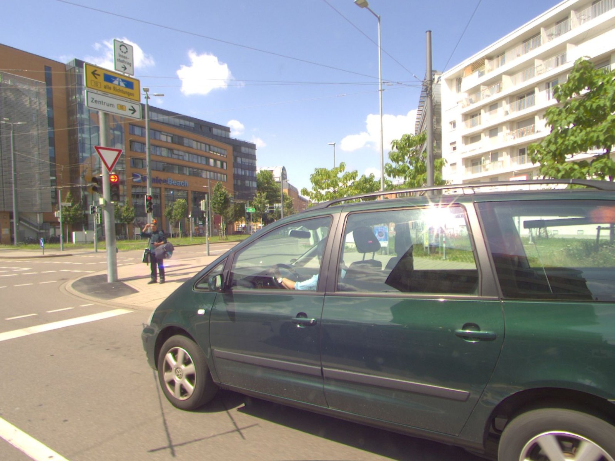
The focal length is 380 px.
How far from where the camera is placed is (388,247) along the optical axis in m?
2.68

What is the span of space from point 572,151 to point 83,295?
13.7 m

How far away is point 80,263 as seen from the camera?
18517mm

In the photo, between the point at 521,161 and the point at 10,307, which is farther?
the point at 521,161

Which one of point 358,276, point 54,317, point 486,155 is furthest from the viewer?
point 486,155

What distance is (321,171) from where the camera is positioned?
91.6ft

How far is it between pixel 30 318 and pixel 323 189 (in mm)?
22138

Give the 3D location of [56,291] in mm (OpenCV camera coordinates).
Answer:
(-6795, 1594, 10338)

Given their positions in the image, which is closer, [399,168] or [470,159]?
[399,168]

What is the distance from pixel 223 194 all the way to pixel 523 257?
39.5 metres

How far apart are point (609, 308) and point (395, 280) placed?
1.56 m

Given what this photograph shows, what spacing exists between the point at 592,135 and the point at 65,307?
13.4 meters

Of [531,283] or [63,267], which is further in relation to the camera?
[63,267]

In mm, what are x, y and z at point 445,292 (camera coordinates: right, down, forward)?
(1342, 578, 3619)

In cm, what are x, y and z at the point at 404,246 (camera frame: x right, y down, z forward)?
(82, 13, 317)

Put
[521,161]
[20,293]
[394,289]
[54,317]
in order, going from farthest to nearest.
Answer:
[521,161], [20,293], [54,317], [394,289]

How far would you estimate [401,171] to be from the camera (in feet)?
61.2

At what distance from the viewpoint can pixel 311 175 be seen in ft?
91.4

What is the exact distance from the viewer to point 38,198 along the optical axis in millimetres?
57426

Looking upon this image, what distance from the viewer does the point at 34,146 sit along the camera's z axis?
5708 centimetres

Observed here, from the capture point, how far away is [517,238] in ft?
6.78

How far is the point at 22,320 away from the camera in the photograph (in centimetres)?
681

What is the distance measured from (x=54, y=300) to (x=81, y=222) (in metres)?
64.8
